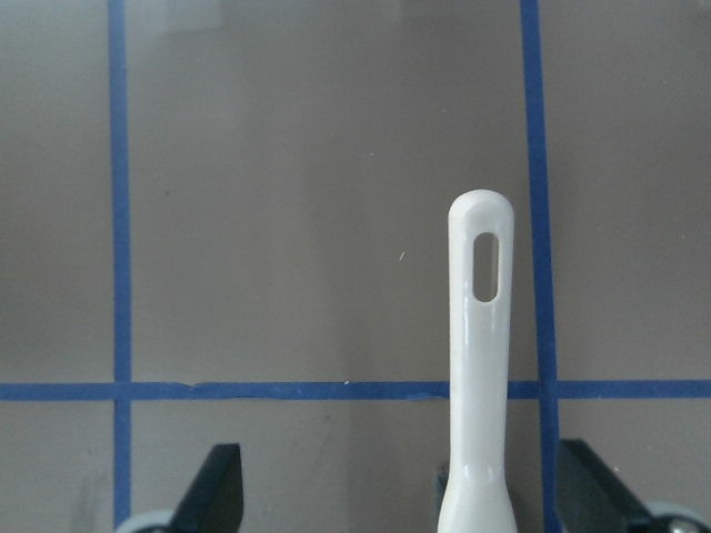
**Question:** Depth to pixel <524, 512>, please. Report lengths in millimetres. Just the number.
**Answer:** 279

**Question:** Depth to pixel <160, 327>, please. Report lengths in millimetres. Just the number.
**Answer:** 295

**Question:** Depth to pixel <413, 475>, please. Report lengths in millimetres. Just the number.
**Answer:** 283

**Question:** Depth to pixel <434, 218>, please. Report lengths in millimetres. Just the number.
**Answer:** 289

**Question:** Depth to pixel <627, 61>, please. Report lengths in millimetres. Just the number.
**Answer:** 286

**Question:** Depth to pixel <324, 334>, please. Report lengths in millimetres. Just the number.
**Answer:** 289

